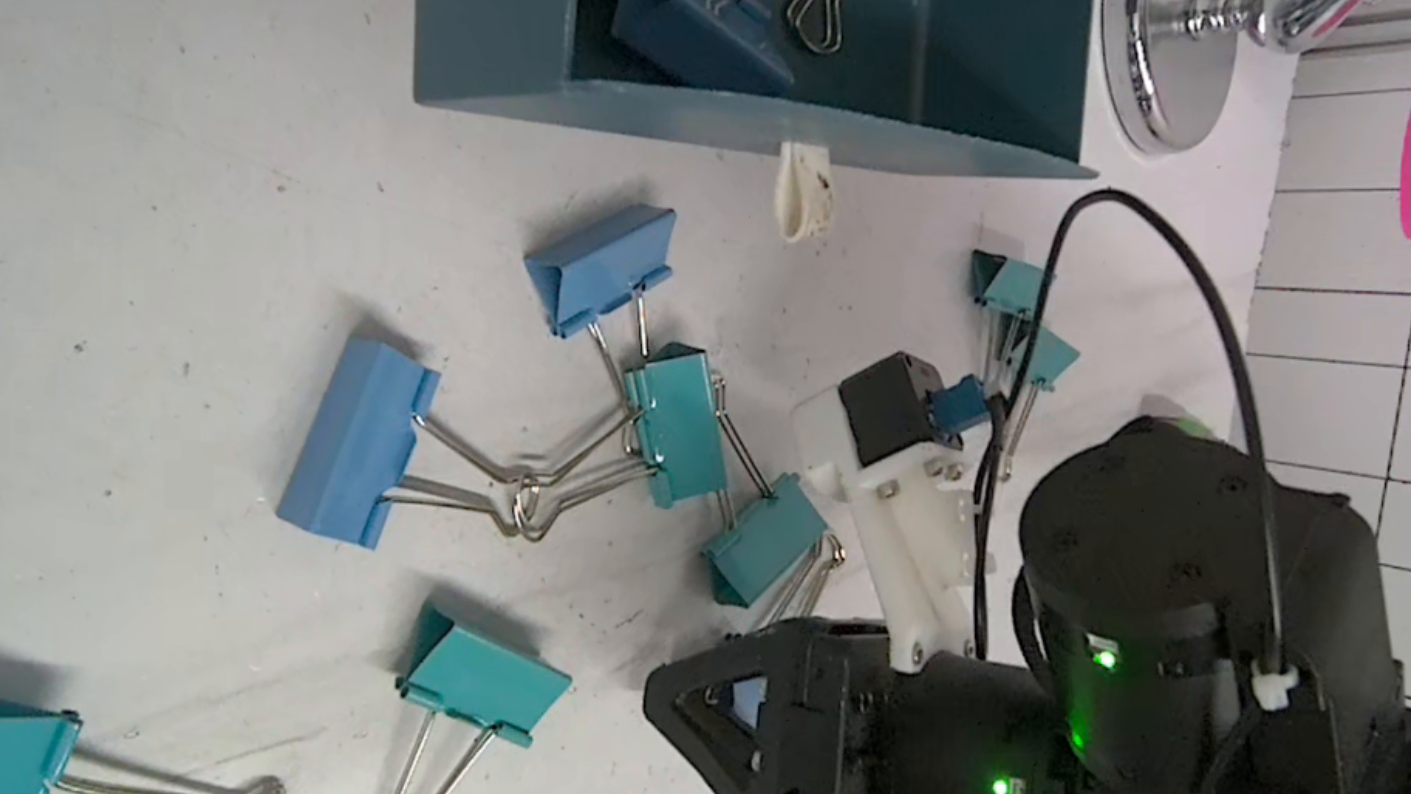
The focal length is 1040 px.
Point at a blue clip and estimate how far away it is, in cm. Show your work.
Position in the image: (602, 266)
Opposite edges: (539, 298), (668, 241)
Size in pixels = √((668 - 539)² + (298 - 241)²) = 141 px
Actual size ≈ 5.0 cm
Distance = focal length · actual size / size in pixels = 1040 · 5.0 / 141 = 36.9 cm
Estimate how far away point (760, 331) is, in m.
0.416
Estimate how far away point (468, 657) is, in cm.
31.5
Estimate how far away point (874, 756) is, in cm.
29.6
